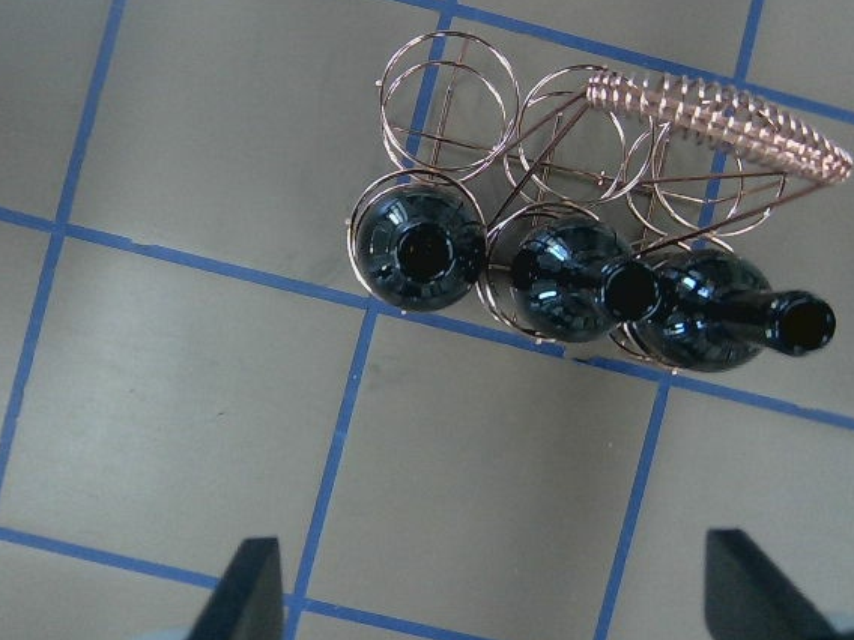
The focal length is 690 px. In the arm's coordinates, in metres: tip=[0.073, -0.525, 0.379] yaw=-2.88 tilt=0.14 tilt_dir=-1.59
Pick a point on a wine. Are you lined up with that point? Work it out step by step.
Wine: pixel (421, 239)
Going straight down, the gripper lands at: (435, 388)
Gap right in the image ≈ -0.012 m
Gap up in the image ≈ 0.085 m
Image right, in the arm's axes = (cos(yaw), sin(yaw)) = (cos(-2.88), sin(-2.88)) = (-0.966, -0.259)
Image up, in the arm's axes = (-sin(yaw), cos(yaw)) = (0.259, -0.966)
Move = gap right × image right + gap up × image up = -0.012 × (-0.966, -0.259) + 0.085 × (0.259, -0.966) = (0.034, -0.079) m
Goal = tip + move = (0.073, -0.525) + (0.034, -0.079) = (0.107, -0.604) m
Length of the move = √(0.034² + (-0.079)²) = 0.086 m
Lined up (within 0.02 m)? 0.086 ≥ 0.02, so no
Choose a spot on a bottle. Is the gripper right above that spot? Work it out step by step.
Bottle: pixel (722, 314)
Going straight down, the gripper lands at: (435, 388)
Gap right in the image ≈ 0.136 m
Gap up in the image ≈ 0.054 m
Image right, in the arm's axes = (cos(yaw), sin(yaw)) = (cos(-2.88), sin(-2.88)) = (-0.966, -0.259)
Image up, in the arm's axes = (-sin(yaw), cos(yaw)) = (0.259, -0.966)
Move = gap right × image right + gap up × image up = 0.136 × (-0.966, -0.259) + 0.054 × (0.259, -0.966) = (-0.117, -0.087) m
Goal = tip + move = (0.073, -0.525) + (-0.117, -0.087) = (-0.044, -0.612) m
Length of the move = √((-0.117)² + (-0.087)²) = 0.146 m
Lined up (within 0.02 m)? 0.146 ≥ 0.02, so no
